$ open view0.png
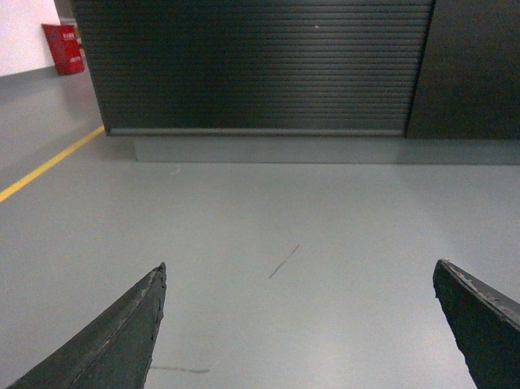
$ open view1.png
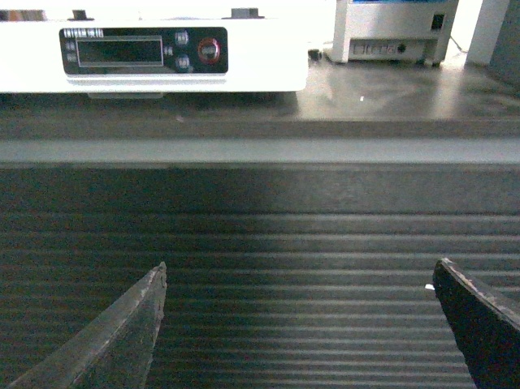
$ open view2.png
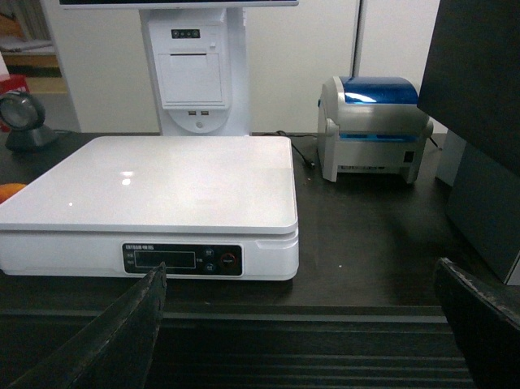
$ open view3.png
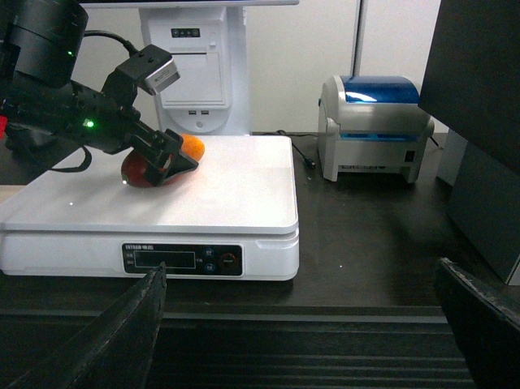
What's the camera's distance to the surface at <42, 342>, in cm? 39
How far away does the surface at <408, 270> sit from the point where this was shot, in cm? 42
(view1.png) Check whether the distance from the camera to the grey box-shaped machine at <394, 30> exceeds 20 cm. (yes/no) yes
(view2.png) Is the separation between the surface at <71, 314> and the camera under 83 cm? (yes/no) yes
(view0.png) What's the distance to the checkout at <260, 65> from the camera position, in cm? 121
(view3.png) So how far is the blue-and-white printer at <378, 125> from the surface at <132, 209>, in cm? 41
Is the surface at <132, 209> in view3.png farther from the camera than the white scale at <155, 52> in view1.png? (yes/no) yes
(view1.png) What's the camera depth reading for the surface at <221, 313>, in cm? 37
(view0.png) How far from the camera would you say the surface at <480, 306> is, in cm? 8
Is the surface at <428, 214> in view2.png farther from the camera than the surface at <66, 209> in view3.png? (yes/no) yes
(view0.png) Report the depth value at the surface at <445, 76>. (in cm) 121
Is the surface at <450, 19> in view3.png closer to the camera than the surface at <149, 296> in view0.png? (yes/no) no
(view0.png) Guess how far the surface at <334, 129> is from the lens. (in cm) 133
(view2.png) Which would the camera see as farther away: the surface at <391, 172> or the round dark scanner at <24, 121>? round dark scanner at <24, 121>
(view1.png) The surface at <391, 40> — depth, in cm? 51
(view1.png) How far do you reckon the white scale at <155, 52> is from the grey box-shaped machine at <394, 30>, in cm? 40
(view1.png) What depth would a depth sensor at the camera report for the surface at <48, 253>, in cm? 34
